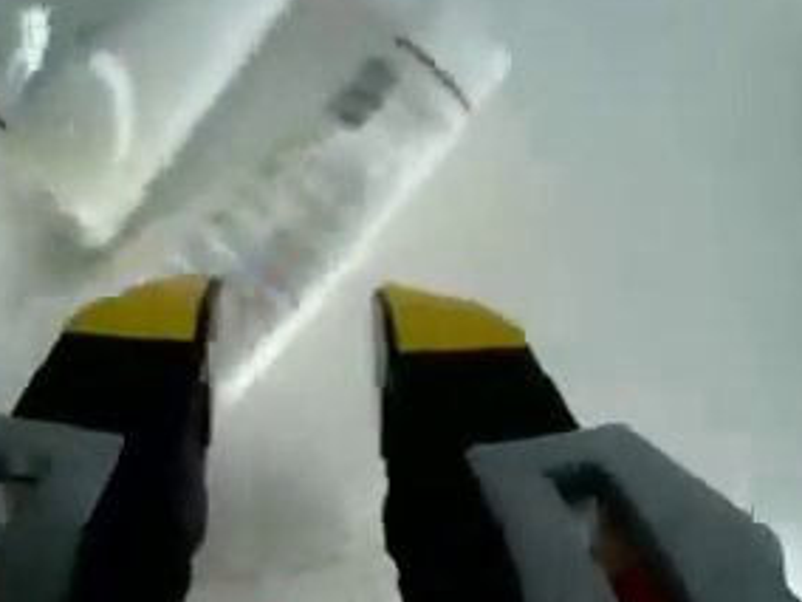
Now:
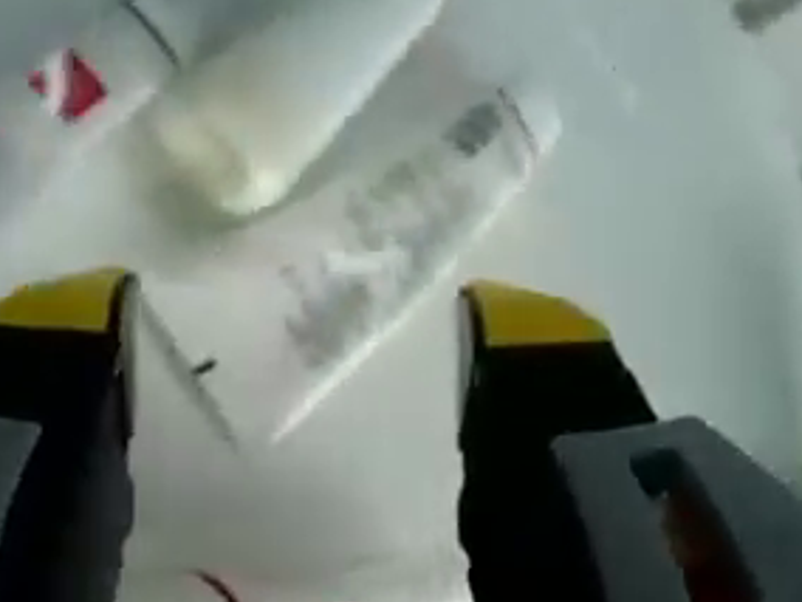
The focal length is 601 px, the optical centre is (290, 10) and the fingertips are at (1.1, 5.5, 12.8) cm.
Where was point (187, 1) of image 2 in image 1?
[13, 61]
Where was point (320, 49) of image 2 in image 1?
[135, 72]
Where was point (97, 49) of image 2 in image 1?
out of view
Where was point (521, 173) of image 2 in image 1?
[444, 123]
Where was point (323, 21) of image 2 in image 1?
[137, 43]
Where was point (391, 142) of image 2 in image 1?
[272, 127]
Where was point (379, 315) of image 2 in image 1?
[286, 308]
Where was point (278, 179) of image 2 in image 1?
[110, 212]
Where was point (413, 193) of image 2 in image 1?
[287, 186]
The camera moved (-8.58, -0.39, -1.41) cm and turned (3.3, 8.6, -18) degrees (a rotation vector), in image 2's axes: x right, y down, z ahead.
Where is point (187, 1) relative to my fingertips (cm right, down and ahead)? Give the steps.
Match in image 1: (13, 61)
Lens distortion: too large to triangulate
Depth: about 17.4 cm
Right of the camera = (x - centre x) * depth / focal length = (187 - 290) * 17.4 / 601 = -3.0 cm
Down from the camera = (y - centre y) * depth / focal length = (1 - 10) * 17.4 / 601 = -0.3 cm
From the fingertips = (right, down, depth) - fingertips = (-3.0, -0.3, 17.4) - (1.1, 5.5, 12.8) = (-4.1, -5.8, 4.6) cm
Would the fingertips close on that exact spot? no
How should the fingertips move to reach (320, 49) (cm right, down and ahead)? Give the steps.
Match in image 1: (135, 72)
Lens distortion: small
With the camera's turn undone = (135, 72) rotated by (-3.3, -8.6, 18) degrees = (16, 42)
Parallax in x = 16 - 320 = -304 px
Pixels from centre = 16 - 290 = -274 px
Depth = (focal length * move right - pixels from centre * move ahead) / parallax = (601 * (-8.58) - (-274) * (-1.41)) / (-304) = (-5156.58 - 386.34) / (-304) = -5542.92 / (-304) = 18.2 cm
Right of the camera = (x - centre x) * depth / focal length = (320 - 290) * 18.2 / 601 = 0.9 cm
Down from the camera = (y - centre y) * depth / focal length = (49 - 10) * 18.2 / 601 = 1.2 cm
From the fingertips = (right, down, depth) - fingertips = (0.9, 1.2, 18.2) - (1.1, 5.5, 12.8) = (-0.2, -4.3, 5.4) cm
Would the fingertips close on that exact spot? no
